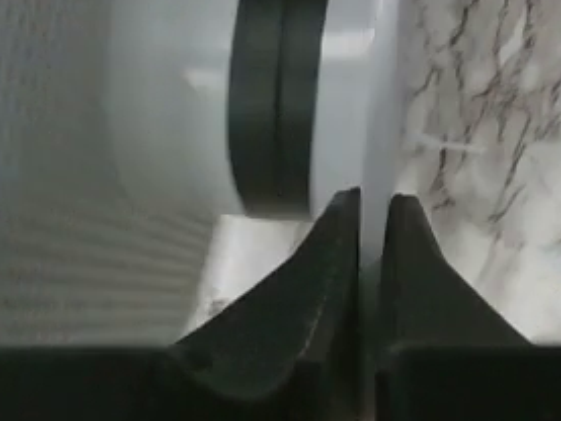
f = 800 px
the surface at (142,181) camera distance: 18 cm
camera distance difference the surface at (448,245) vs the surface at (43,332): 15 cm
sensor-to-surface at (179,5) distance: 17 cm
